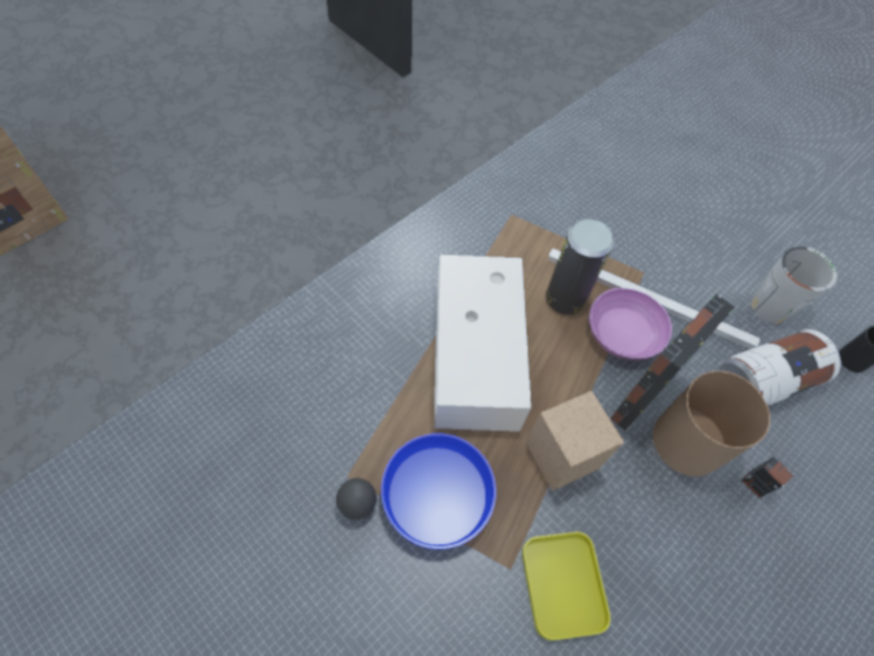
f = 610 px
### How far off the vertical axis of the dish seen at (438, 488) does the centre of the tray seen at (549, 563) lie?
157 millimetres

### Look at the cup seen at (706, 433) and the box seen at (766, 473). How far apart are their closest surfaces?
26 millimetres

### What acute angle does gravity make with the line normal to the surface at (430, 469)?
0 degrees

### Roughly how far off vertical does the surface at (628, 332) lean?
90 degrees

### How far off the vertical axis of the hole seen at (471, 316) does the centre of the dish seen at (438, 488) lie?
191 millimetres

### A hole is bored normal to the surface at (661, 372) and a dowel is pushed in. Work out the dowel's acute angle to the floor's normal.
90 degrees

